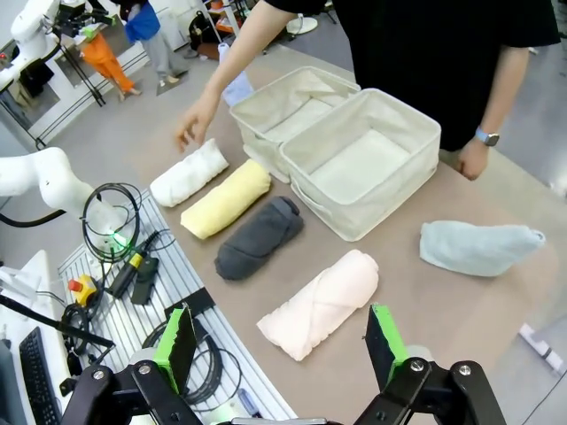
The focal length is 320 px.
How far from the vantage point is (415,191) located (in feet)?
2.188

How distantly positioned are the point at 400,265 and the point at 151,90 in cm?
347.9

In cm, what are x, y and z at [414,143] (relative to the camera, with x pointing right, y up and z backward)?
(29.8, 17.5, -68.3)

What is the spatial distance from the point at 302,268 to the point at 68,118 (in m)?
4.275

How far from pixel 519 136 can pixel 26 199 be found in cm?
478.8

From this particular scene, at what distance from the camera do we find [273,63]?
277.0cm

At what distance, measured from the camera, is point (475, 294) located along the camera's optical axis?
1.696 feet

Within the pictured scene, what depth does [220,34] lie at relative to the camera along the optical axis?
3.284 metres

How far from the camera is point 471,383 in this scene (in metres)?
0.081

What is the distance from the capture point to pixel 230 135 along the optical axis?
934 mm

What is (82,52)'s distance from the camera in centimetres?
259.1

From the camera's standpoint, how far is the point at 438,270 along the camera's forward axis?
0.564 meters

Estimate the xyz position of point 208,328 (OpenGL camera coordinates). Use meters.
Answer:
(-0.194, -0.278, -0.775)

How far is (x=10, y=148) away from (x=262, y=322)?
4.269m

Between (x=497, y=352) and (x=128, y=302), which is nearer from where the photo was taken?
(x=497, y=352)

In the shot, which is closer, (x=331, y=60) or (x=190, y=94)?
(x=331, y=60)

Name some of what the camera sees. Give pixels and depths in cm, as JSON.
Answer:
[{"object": "keyboard", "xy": [31, 373], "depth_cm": 72.1}, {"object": "red emergency-stop button", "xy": [78, 287], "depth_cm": 85.9}, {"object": "wristwatch", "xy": [485, 136], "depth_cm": 63.8}]

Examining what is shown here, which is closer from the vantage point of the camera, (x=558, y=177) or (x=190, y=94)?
(x=558, y=177)
